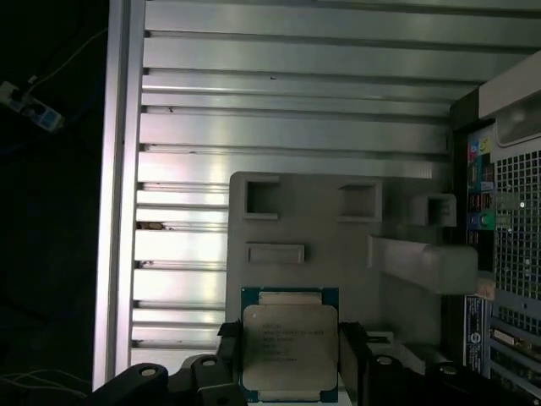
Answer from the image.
How far is it from point (x=59, y=373) over to point (x=390, y=167)? Report lengths in centimetres. ~129.0 centimetres
Distance from camera to the cpu: does it exceed 28 centimetres? (Use "n/a" if it's out of view.) no
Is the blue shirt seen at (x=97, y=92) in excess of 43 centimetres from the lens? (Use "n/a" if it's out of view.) n/a
Point to the grey plastic tray, then give the depth in centimetres. (Use "n/a" if it's out of view.) (x=338, y=241), 33.6 centimetres
Kindly provide the distance between point (x=170, y=331) and point (x=12, y=222). Report lengths in centimetres. ~109.6 centimetres
